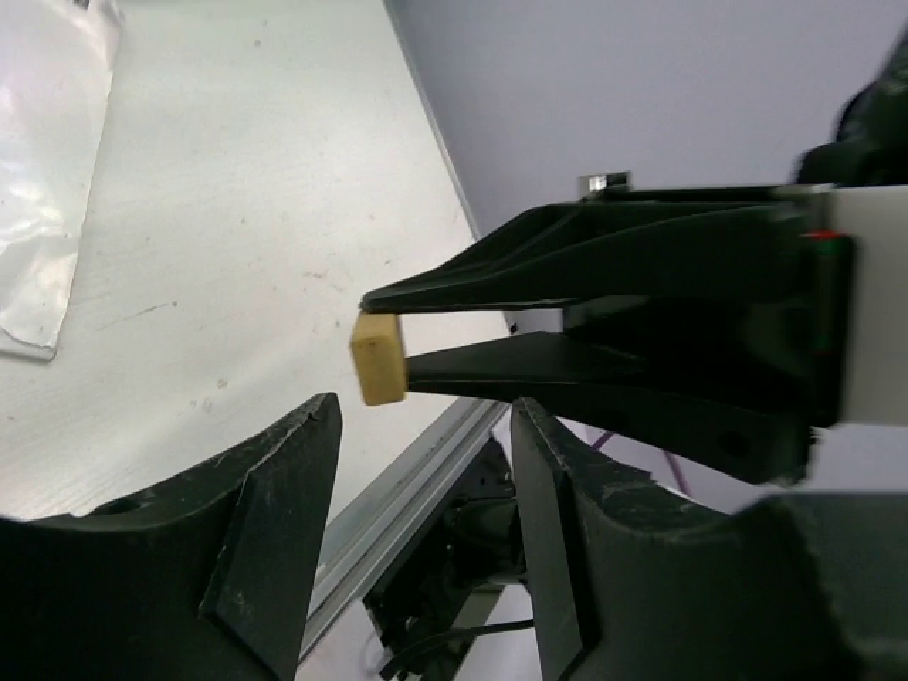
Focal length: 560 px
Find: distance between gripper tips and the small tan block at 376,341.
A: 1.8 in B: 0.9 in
B
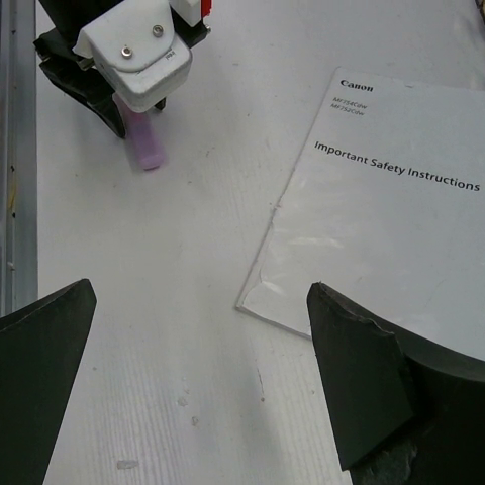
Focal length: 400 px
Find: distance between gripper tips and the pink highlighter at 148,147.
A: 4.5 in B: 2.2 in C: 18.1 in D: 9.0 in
D
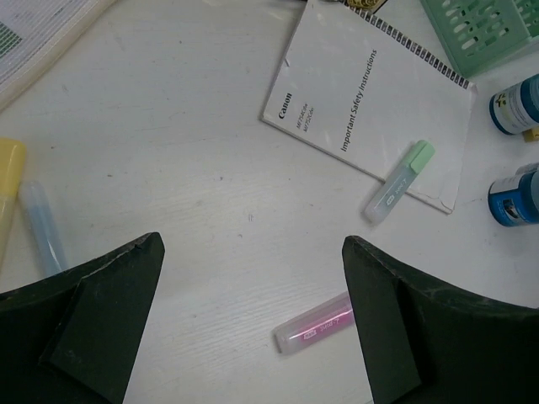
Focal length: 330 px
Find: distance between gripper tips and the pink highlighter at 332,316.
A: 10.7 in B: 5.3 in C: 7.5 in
C
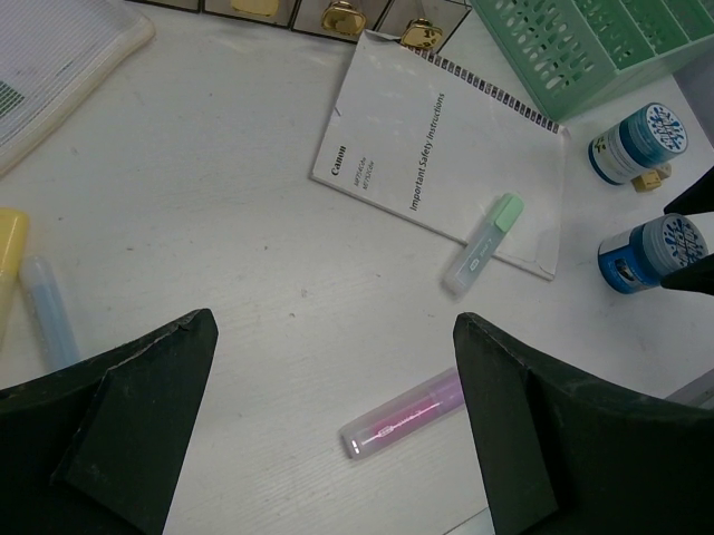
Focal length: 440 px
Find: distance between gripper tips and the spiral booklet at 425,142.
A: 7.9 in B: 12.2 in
B
